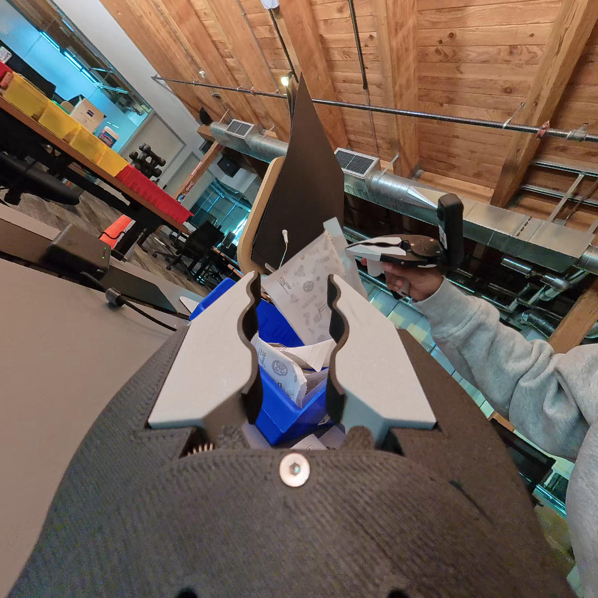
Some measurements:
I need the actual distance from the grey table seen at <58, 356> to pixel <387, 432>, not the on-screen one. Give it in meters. 0.227 m
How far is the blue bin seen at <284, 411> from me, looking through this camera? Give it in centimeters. 24.9 cm
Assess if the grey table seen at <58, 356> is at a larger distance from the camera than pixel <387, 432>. Yes
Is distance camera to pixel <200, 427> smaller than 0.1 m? Yes
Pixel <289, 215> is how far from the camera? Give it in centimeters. 45.2 cm
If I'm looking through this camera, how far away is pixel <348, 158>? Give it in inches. 133.0 in
